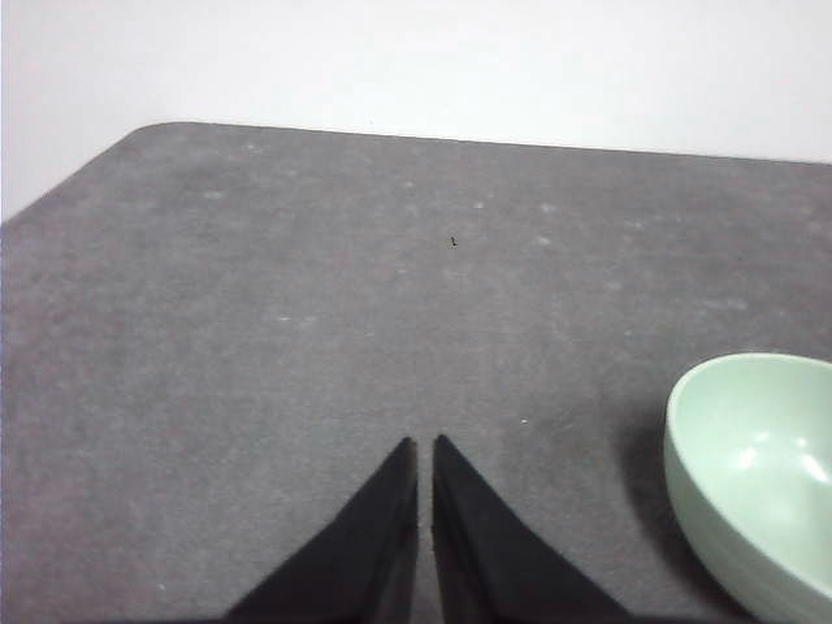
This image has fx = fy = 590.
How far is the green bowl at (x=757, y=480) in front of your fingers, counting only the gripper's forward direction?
12.2 centimetres.

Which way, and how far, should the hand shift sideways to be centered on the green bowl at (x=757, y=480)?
15.0 centimetres to the right.

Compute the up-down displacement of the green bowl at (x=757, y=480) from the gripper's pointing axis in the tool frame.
9.6 centimetres down.

